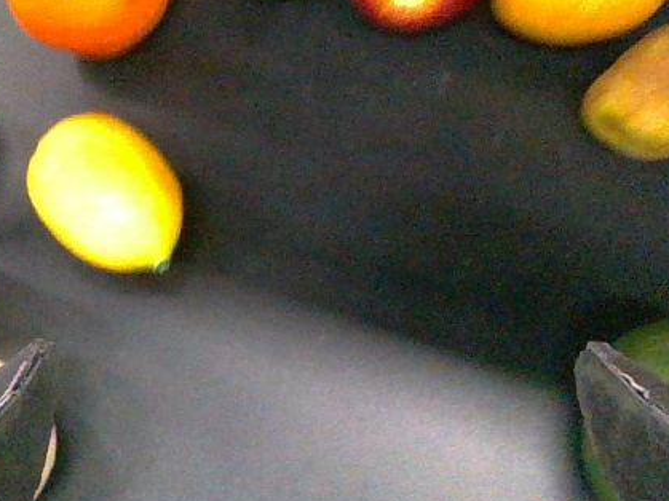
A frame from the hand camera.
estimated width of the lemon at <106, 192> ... 79 mm
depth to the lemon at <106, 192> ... 286 mm
